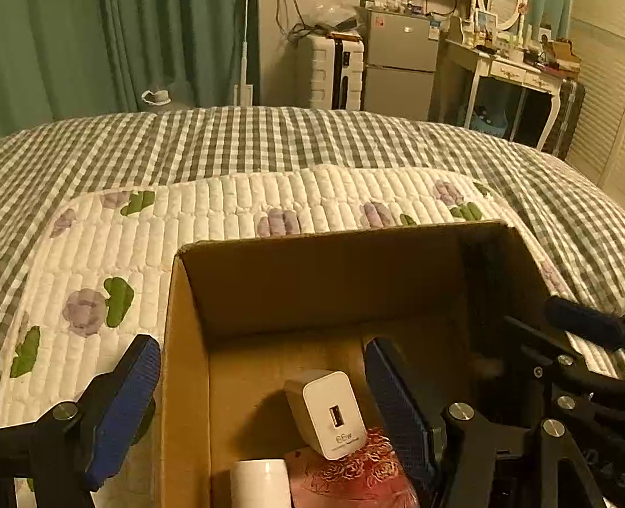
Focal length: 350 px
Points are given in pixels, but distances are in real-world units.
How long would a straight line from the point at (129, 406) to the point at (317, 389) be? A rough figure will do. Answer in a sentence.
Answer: distance from the point at (129, 406) to the point at (317, 389) is roughly 121 millimeters
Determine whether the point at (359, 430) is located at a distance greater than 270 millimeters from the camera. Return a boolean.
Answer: false
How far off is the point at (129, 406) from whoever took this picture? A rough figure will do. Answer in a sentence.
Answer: The photo places the point at (129, 406) at a depth of 78 millimeters.
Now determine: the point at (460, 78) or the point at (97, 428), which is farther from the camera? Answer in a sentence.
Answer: Looking at the point at (460, 78) and the point at (97, 428), the one further back is the point at (460, 78).
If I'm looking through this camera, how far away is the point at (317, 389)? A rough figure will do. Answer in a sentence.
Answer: The camera is separated from the point at (317, 389) by 183 millimeters.
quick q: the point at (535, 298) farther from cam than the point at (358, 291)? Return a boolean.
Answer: false
